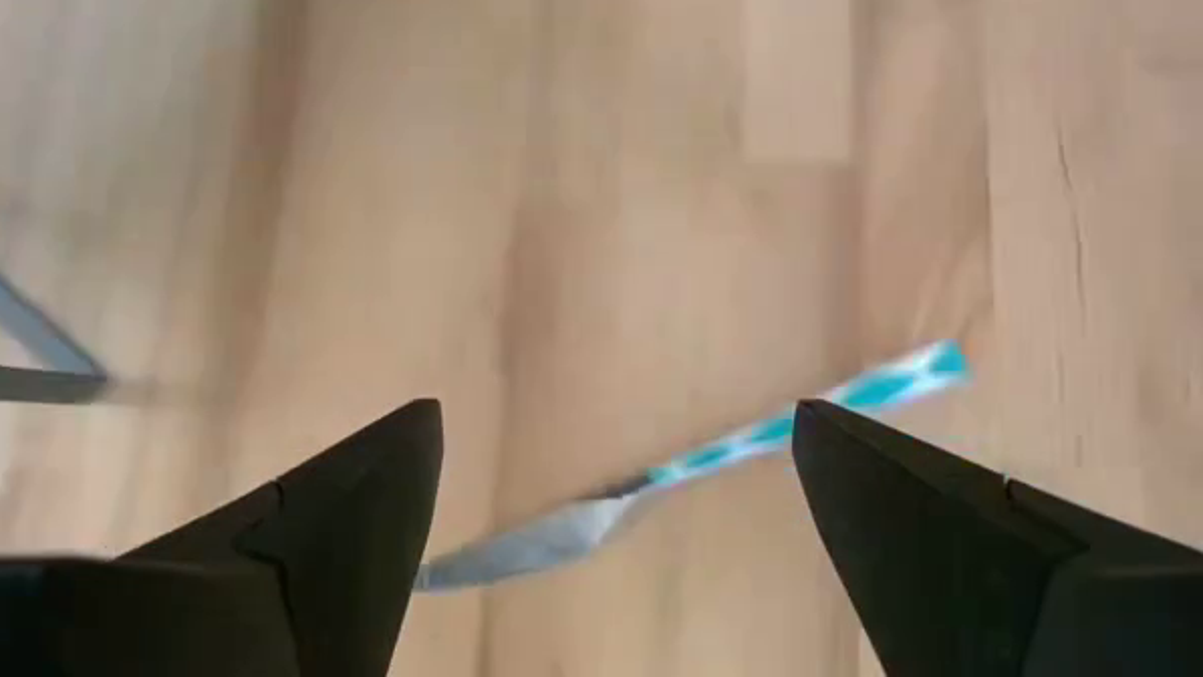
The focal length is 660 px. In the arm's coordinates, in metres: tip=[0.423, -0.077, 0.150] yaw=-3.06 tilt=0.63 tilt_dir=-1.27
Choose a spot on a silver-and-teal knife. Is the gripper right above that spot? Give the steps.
Silver-and-teal knife: at (724, 452)
Where the gripper would land: (653, 469)
Offset right in the picture ≈ 0.025 m
Offset up in the picture ≈ 0.005 m
Picture right, in the arm's axes = (cos(yaw), sin(yaw)) = (cos(-3.06), sin(-3.06)) = (-0.997, -0.082)
Picture up, in the arm's axes = (-sin(yaw), cos(yaw)) = (0.082, -0.997)
Move = offset right · picture right + offset up · picture up = 0.025 · (-0.997, -0.082) + 0.005 · (0.082, -0.997) = (-0.025, -0.007) m
Goal = tip + move = (0.423, -0.077) + (-0.025, -0.007) = (0.398, -0.084) m
Distance to move = √((-0.025)² + (-0.007)²) = 0.026 m
Lined up (within 0.02 m)? 0.026 ≥ 0.02, so no
